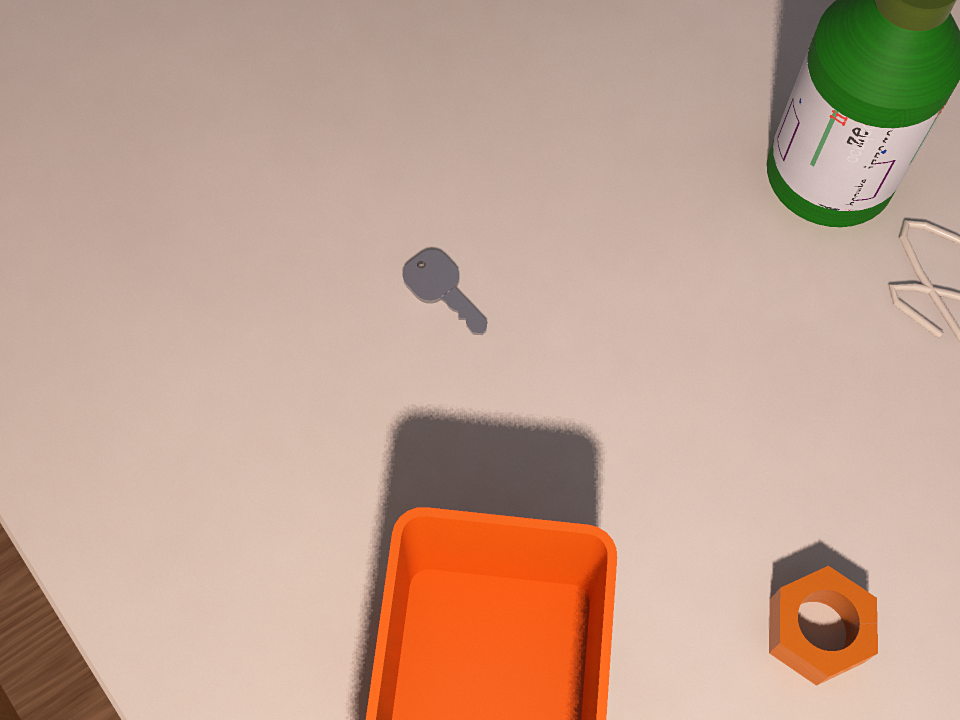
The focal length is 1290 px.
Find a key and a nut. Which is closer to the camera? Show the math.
Key: at (441, 287), depth ≈ 58.9 cm
Nut: at (848, 608), depth ≈ 52.0 cm
Compare the depths: 52.0 < 58.9
Answer: nut
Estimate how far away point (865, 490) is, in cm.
55.5
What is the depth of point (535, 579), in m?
0.53
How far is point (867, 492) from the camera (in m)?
0.55
